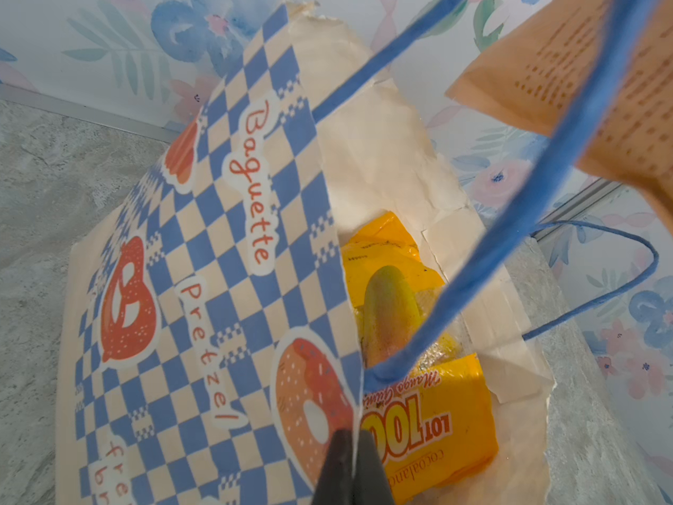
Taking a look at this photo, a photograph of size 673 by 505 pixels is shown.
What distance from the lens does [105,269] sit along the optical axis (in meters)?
0.200

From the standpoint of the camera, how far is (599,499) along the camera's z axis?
0.506m

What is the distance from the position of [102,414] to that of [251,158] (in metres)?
0.150

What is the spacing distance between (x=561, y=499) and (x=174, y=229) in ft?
1.916

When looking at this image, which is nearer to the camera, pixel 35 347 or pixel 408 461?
pixel 408 461

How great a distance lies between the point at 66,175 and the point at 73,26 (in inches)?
5.75

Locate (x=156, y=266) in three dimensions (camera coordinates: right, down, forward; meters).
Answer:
(-0.078, 0.006, 0.161)

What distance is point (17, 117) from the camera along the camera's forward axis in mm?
384

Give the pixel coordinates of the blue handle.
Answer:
(516, 226)

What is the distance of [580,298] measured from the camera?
0.803 m

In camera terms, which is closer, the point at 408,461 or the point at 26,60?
the point at 408,461

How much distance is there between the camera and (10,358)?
290 mm

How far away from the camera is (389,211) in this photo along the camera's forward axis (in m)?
0.276

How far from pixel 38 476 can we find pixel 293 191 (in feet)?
0.981

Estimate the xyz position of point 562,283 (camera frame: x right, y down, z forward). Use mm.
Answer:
(559, 71, 840)

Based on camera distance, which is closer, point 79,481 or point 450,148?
point 79,481

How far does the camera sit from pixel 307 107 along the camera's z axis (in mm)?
107

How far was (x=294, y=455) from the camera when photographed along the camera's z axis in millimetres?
105
